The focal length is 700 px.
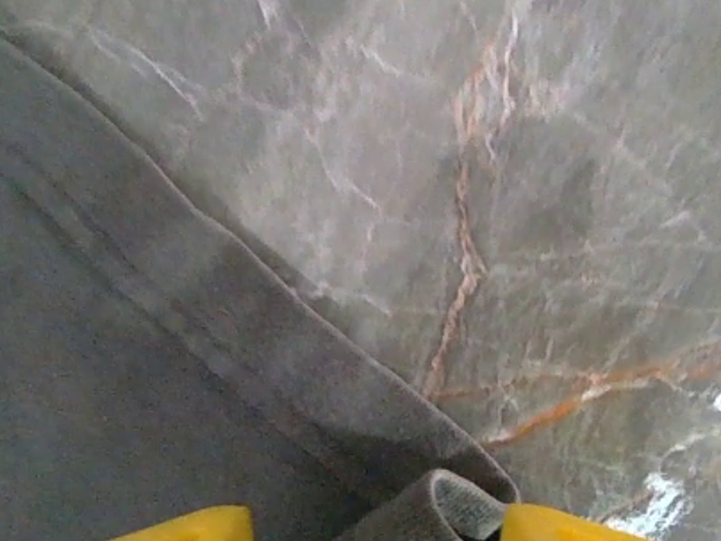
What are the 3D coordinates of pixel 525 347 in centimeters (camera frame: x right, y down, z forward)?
(2.9, 1.3, 12.0)

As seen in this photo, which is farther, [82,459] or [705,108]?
[82,459]

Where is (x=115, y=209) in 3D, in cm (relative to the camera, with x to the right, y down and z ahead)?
(-4.6, -1.1, 13.0)

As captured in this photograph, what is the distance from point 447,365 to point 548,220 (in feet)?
0.101

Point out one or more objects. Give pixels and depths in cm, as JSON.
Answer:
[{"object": "shirt", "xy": [207, 325], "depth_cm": 12.9}]

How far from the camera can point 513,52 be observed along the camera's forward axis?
0.376ft

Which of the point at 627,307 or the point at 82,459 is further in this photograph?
the point at 82,459

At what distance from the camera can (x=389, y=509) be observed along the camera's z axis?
0.387ft

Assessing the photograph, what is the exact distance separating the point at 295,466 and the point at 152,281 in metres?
0.043

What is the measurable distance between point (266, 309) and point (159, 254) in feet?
0.074

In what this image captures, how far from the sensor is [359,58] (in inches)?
4.72

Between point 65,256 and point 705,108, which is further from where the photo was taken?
point 65,256

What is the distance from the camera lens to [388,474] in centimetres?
12.4

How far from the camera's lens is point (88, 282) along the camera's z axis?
0.439 feet

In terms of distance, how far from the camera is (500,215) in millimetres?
118

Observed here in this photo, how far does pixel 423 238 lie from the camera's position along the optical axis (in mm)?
121

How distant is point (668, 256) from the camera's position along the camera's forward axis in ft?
0.372
